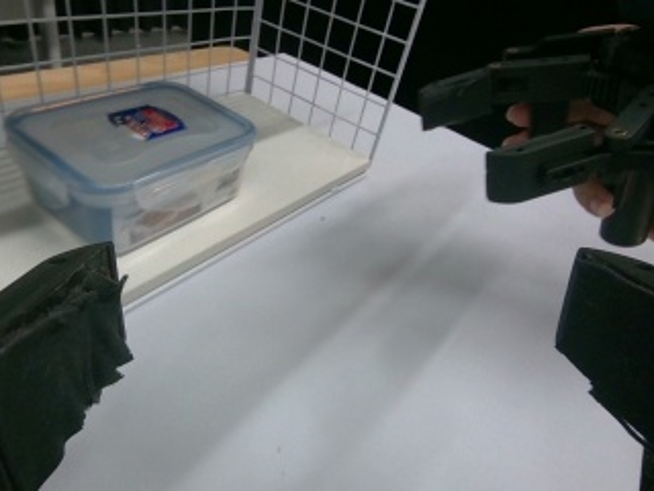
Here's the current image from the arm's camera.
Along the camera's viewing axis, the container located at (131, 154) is 9 inches out.
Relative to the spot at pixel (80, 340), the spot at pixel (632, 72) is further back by 6 inches.
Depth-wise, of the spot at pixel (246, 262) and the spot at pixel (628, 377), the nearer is the spot at pixel (628, 377).
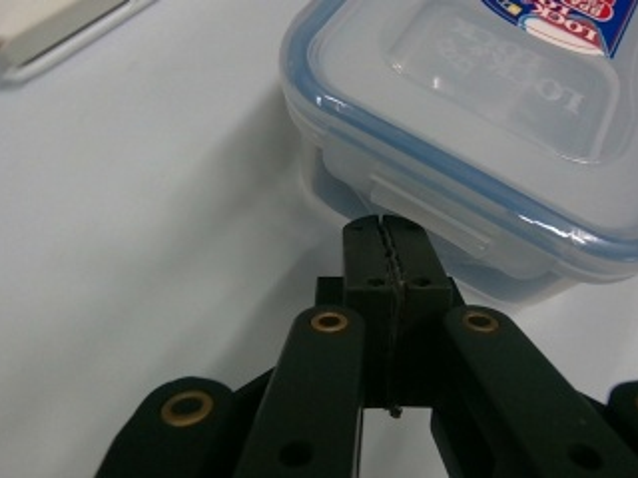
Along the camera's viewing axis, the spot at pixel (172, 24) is 6 inches out.
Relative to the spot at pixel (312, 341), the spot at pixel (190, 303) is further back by 2 inches.
